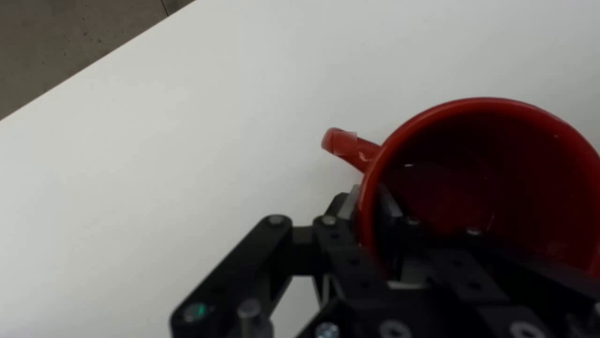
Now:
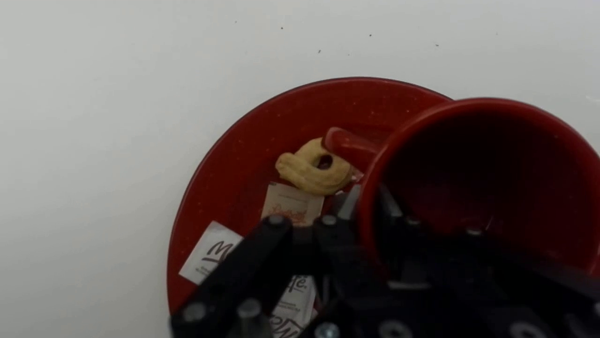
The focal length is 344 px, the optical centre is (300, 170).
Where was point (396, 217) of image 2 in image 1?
on the gripper
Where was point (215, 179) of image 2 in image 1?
out of view
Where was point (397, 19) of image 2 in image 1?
out of view
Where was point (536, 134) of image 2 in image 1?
moved
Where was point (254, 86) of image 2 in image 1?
out of view
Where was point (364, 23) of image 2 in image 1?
out of view
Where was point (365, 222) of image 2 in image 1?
on the gripper
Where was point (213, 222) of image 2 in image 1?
out of view
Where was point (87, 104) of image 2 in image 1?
[421, 54]
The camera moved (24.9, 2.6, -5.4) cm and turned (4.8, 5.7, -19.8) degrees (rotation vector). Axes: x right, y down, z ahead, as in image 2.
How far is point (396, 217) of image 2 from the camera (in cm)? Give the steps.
Same point in image 1: it moves with the camera, so can't triangulate
Depth by eye ≈ 13.6 cm
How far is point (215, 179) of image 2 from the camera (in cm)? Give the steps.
Same point in image 1: out of view, so can't triangulate
Depth by eye ≈ 24.8 cm
